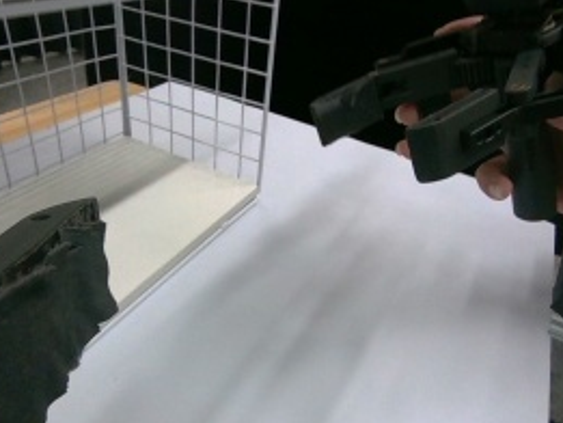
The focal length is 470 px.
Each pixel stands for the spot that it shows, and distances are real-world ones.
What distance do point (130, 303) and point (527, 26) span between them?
26.7 cm

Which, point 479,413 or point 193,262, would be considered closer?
point 479,413

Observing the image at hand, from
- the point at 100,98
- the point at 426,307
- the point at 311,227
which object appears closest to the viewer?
the point at 426,307

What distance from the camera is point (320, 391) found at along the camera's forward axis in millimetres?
270

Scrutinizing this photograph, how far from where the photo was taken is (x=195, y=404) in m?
0.254

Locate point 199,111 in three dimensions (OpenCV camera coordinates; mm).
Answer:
(-101, -123, 575)

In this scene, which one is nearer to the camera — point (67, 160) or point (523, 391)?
point (523, 391)

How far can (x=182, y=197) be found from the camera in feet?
1.281

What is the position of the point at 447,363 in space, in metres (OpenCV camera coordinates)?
(0.106, 0.097, 0.298)

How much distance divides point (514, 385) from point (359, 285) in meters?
0.118

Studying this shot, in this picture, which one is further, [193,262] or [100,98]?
[100,98]

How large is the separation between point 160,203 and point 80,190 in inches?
2.60

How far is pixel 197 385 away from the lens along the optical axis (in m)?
0.264

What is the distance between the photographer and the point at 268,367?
11.01 inches

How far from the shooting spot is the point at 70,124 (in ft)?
1.645

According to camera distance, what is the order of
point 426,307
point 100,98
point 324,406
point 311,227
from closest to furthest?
point 324,406 → point 426,307 → point 311,227 → point 100,98

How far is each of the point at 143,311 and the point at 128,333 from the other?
0.019 meters

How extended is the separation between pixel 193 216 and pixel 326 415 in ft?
0.595

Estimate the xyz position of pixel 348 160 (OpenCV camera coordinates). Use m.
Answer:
(0.073, -0.056, 0.512)

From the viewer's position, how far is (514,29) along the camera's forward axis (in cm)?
21.0

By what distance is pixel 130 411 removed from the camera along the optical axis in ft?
0.811

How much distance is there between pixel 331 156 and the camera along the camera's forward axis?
516 millimetres

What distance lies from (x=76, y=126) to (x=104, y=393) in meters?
0.335
